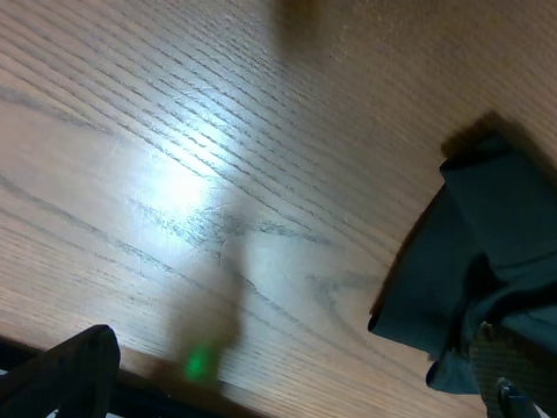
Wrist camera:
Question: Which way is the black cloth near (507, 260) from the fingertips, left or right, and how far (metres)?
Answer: right by 0.115 m

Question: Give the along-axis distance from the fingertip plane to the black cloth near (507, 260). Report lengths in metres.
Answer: about 0.098 m

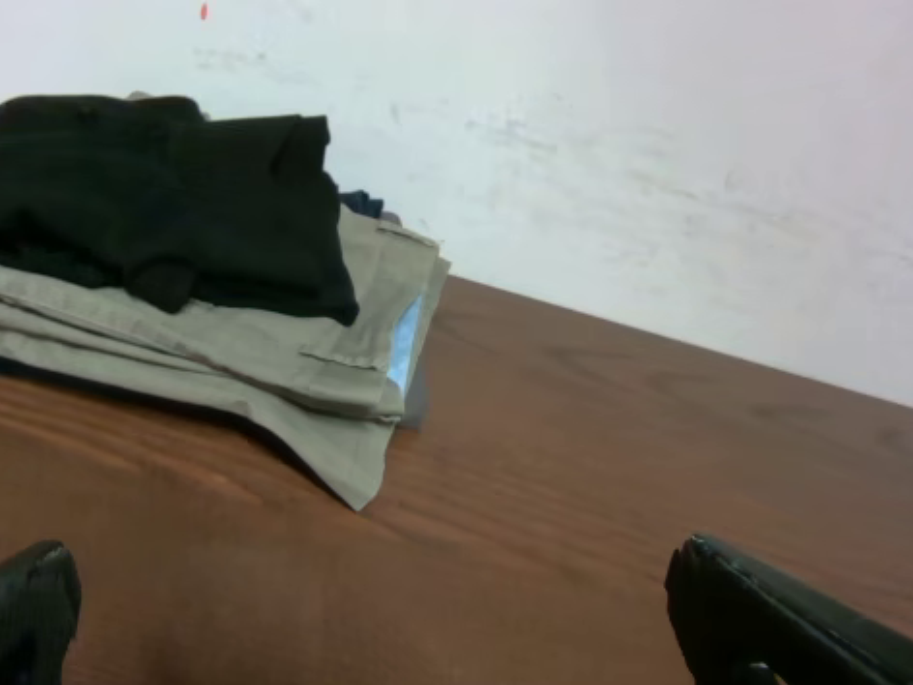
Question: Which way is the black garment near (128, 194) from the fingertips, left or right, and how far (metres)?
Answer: left by 0.127 m

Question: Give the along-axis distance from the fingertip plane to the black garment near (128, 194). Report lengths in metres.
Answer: about 0.254 m

